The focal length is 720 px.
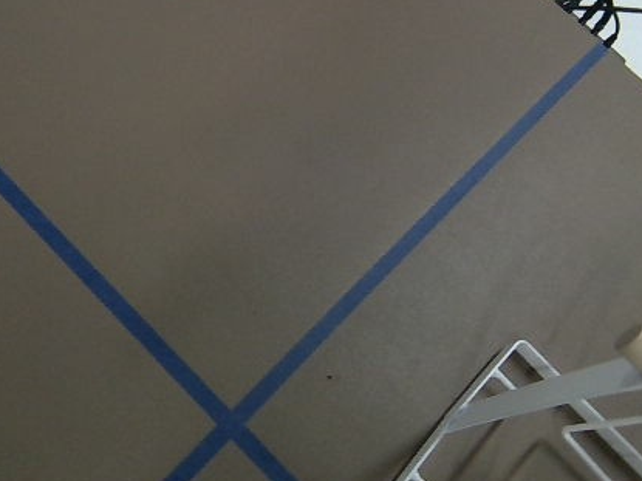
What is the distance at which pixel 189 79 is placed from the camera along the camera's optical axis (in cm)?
44.2

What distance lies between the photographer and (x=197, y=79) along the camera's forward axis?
0.44 metres

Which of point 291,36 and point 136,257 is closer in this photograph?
point 136,257

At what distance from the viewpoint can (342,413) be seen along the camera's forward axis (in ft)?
1.30

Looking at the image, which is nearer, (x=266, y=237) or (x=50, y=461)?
(x=50, y=461)

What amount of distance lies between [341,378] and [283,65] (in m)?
0.20

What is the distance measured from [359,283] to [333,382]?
6.1 cm

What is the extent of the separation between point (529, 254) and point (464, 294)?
5.7 centimetres

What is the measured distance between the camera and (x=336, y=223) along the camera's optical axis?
435 mm

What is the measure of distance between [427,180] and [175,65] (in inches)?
6.96

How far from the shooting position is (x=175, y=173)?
418 mm

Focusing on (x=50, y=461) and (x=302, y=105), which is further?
(x=302, y=105)

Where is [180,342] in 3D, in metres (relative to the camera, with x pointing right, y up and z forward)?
(-0.076, -0.055, 0.385)

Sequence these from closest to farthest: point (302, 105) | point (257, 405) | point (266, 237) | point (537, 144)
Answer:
point (257, 405) → point (266, 237) → point (302, 105) → point (537, 144)

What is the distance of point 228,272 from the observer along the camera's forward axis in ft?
1.33

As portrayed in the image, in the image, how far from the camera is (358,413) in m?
0.40

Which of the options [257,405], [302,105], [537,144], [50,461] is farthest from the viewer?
[537,144]

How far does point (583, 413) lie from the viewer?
43.0cm

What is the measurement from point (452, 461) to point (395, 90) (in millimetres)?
237

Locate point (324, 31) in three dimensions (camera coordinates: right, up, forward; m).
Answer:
(0.002, 0.143, 0.483)

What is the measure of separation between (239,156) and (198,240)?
0.06 m

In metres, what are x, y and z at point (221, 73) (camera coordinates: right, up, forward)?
(-0.063, 0.107, 0.450)

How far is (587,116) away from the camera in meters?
0.52
